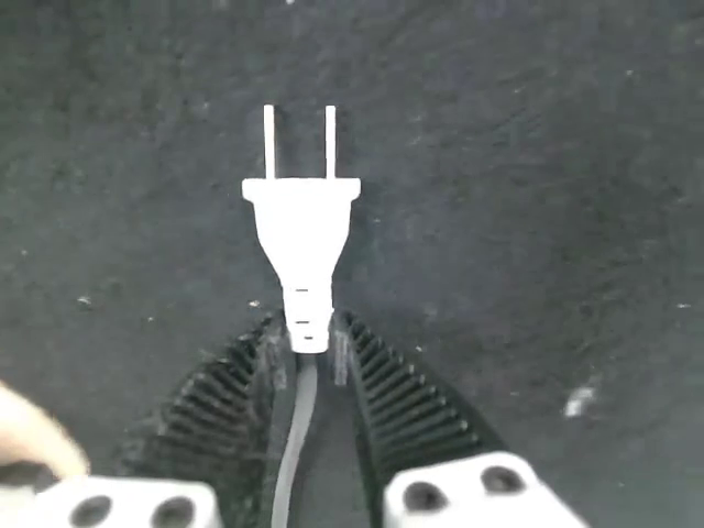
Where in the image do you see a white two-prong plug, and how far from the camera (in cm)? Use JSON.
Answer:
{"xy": [299, 235], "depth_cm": 10.7}

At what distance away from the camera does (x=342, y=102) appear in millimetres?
107

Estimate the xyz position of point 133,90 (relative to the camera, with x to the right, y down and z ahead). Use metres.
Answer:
(-0.044, -0.034, 0.104)

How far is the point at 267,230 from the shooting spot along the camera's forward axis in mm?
107

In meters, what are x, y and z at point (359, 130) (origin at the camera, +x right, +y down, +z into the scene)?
(0.003, -0.028, 0.109)

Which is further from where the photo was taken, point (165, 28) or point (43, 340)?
point (43, 340)

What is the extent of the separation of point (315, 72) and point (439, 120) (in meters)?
0.029

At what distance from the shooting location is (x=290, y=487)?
0.480 feet

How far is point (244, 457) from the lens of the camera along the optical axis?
87 mm

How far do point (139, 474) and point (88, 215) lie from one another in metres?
0.063

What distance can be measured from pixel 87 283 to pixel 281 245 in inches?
2.02

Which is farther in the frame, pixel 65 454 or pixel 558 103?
pixel 65 454

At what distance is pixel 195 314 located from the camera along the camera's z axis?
0.127 metres

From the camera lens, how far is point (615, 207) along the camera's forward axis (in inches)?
4.72

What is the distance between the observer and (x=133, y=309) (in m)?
0.126

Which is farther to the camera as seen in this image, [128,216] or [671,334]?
[671,334]

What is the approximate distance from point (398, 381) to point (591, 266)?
61mm

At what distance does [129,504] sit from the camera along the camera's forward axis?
71mm
